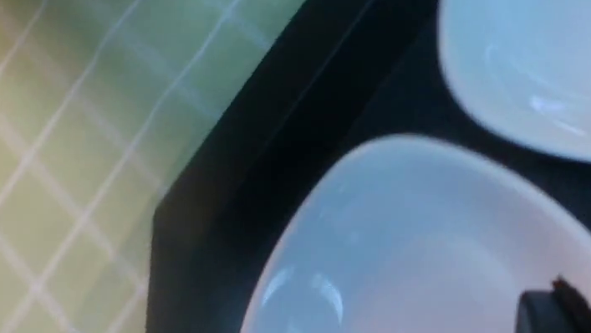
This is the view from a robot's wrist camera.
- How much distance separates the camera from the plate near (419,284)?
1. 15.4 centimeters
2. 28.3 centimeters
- 2. 28.3 centimeters
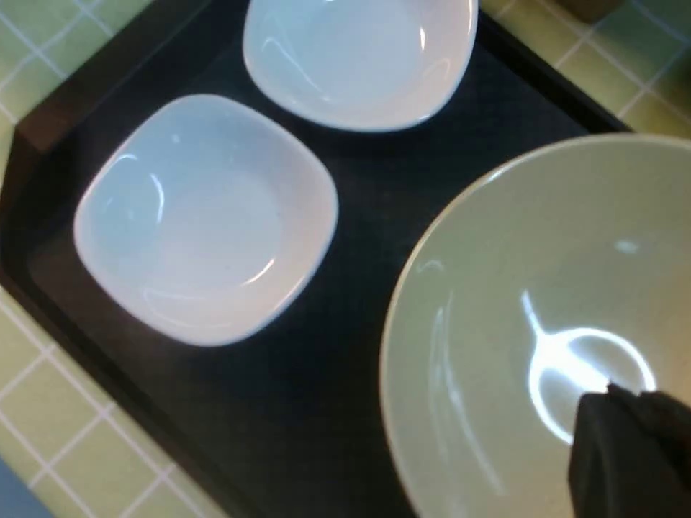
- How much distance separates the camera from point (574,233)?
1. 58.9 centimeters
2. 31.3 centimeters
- 2. 31.3 centimeters
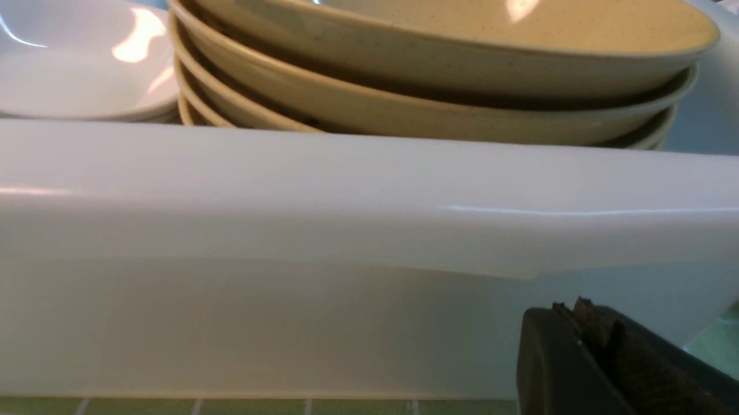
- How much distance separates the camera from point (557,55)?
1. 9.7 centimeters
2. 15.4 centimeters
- 2. 15.4 centimeters
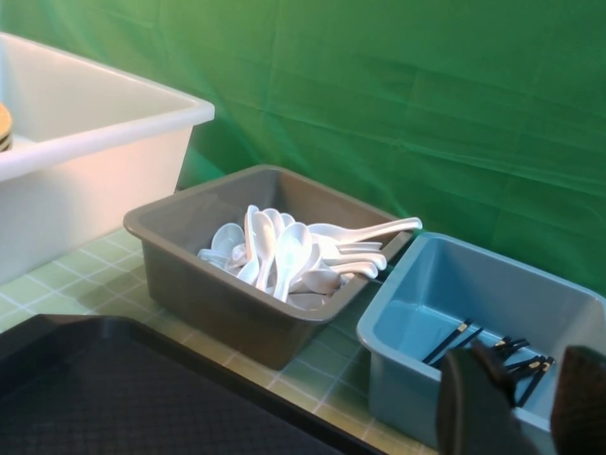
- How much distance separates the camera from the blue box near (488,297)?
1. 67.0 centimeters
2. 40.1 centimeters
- 1. 67.0 centimeters
